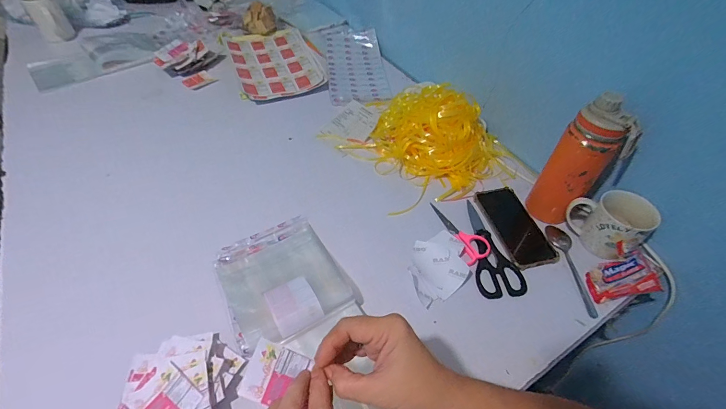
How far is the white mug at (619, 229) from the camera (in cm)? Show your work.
Edges: (565, 218), (661, 218)
Actual size parallel to the image plane: about 15.8 cm
Size in pixels = 661 - 565 = 96 px
Focal length: about 350 px
Depth = focal length * actual size / size in pixels = 350 * 15.8 / 96 = 57.6 cm
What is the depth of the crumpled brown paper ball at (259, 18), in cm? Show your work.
Edges: (242, 20), (276, 20)
Actual size parallel to the image plane: about 10.2 cm
Size in pixels = 276 - 242 = 34 px
Depth = focal length * actual size / size in pixels = 350 * 10.2 / 34 = 105.0 cm
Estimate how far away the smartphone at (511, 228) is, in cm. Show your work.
Edges: (486, 191), (540, 265)
Actual size parallel to the image plane: about 16.3 cm
Size in pixels = sqrt((540 - 486)^2 + (265 - 191)^2) = 92 px
Depth = focal length * actual size / size in pixels = 350 * 16.3 / 92 = 62.0 cm
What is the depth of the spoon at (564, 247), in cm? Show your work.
Edges: (547, 225), (598, 317)
Actual size parallel to the image plane: about 17.1 cm
Size in pixels = sqrt((598 - 547)^2 + (317 - 225)^2) = 105 px
Depth = focal length * actual size / size in pixels = 350 * 17.1 / 105 = 57.0 cm
